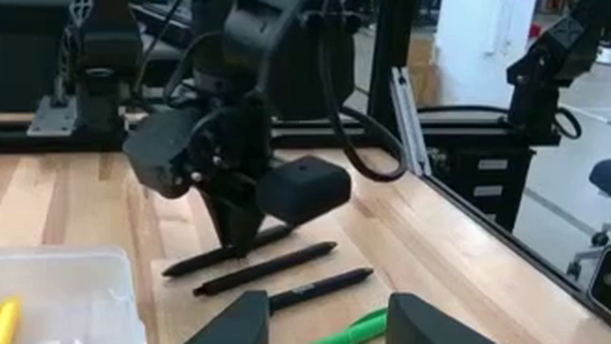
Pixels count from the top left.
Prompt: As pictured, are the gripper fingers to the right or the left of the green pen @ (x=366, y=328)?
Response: Left.

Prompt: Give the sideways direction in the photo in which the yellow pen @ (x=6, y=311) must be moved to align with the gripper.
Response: Right.

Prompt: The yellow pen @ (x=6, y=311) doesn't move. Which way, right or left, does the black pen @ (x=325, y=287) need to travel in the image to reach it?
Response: Left.

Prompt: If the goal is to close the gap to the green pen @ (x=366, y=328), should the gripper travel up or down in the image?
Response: Down.

